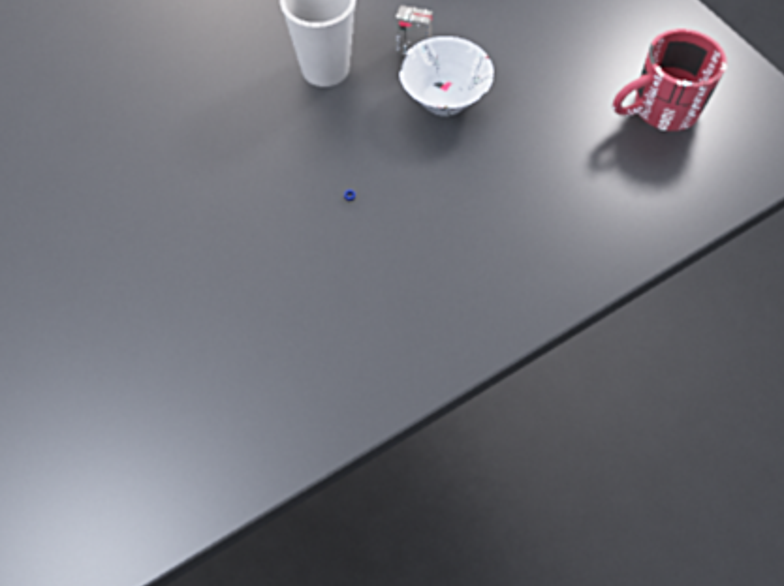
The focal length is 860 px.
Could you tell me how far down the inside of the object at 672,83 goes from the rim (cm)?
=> 6.8
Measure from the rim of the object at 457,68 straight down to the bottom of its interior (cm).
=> 4.0
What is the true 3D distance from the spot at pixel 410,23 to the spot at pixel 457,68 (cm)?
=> 6.8
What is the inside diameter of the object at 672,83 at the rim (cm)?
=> 6.6
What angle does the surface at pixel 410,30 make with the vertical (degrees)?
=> 1
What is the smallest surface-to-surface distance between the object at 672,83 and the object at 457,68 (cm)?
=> 12.0
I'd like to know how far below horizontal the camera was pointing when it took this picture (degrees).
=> 63
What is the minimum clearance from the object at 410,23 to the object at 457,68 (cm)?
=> 0.9
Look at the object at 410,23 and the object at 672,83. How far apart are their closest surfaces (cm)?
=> 20.0
